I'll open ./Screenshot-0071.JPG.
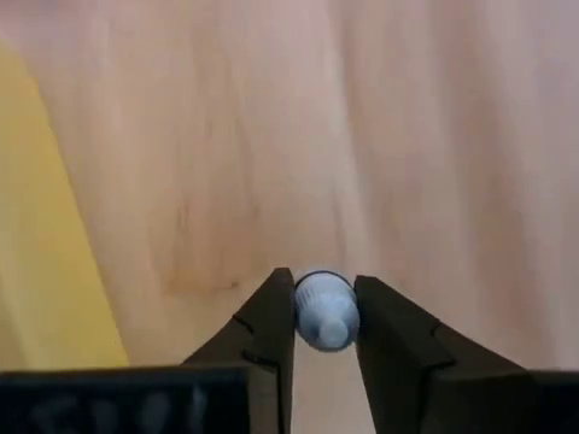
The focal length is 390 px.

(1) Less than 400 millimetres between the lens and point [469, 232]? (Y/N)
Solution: Y
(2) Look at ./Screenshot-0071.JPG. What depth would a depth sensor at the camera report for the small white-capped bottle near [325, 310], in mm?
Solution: Approx. 90 millimetres
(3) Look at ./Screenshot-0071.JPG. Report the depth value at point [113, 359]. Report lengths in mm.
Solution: Approx. 153 millimetres
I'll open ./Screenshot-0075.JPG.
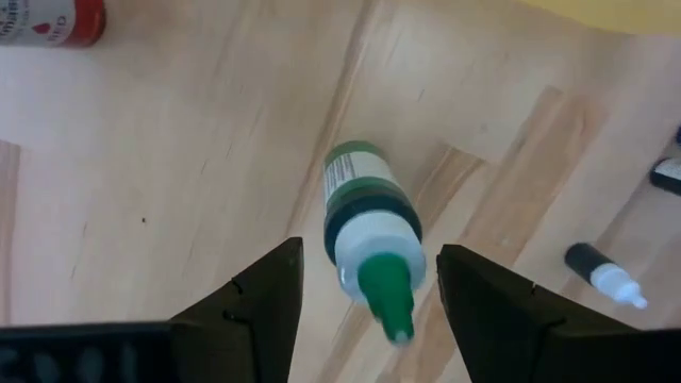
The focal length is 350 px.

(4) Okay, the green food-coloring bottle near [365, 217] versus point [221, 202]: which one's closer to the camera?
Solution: The green food-coloring bottle near [365, 217]
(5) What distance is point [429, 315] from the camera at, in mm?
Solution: Approx. 233 millimetres
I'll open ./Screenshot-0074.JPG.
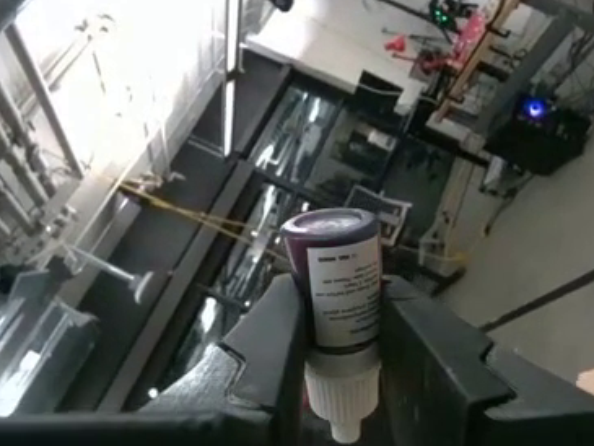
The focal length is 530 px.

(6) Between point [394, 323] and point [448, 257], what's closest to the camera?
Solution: Point [394, 323]
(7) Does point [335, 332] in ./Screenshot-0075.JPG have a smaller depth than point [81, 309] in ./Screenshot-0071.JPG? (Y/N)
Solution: N
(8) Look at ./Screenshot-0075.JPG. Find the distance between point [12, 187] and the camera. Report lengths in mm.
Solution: Approx. 181 millimetres
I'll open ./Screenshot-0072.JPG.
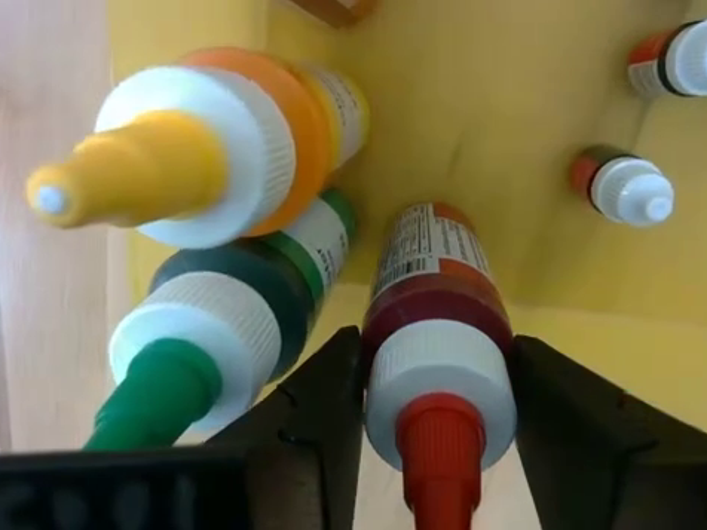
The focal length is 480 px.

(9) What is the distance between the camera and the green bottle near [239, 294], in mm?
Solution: Approx. 89 millimetres
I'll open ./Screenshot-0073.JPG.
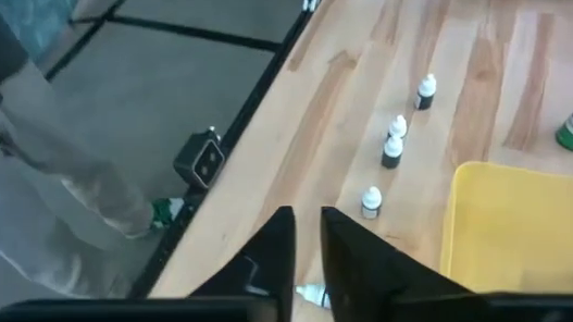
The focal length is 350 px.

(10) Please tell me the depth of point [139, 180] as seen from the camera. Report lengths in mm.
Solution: Approx. 1462 millimetres
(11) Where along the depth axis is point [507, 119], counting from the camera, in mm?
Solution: Approx. 404 millimetres
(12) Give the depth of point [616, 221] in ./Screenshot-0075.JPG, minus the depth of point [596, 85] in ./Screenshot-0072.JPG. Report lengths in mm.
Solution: 69 millimetres
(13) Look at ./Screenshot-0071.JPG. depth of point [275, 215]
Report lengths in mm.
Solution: Approx. 159 millimetres
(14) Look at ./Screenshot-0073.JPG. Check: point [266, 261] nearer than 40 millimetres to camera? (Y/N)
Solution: N
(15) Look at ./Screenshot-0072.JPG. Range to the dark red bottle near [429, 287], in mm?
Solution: Approx. 98 millimetres
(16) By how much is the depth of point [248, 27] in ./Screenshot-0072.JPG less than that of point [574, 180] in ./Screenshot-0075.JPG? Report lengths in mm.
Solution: 45 millimetres
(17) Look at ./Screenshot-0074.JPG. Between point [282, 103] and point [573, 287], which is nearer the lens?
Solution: Point [573, 287]
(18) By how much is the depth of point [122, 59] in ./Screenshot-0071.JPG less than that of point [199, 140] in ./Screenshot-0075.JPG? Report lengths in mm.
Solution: 25 millimetres
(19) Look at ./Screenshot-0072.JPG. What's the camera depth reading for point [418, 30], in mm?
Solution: Approx. 148 millimetres
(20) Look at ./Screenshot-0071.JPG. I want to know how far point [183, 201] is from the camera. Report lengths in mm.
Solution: Approx. 156 millimetres
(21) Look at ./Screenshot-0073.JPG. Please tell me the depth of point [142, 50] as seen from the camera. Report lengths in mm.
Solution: Approx. 1914 millimetres
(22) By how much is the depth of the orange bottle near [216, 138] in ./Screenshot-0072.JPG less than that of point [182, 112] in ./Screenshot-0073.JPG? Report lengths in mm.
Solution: 1565 millimetres
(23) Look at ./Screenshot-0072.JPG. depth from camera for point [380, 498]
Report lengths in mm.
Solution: Approx. 217 millimetres
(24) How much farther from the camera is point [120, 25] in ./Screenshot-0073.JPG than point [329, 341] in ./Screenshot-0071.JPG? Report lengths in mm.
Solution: 1991 millimetres
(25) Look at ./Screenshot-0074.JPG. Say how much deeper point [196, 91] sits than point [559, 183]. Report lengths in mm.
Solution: Approx. 1083 millimetres
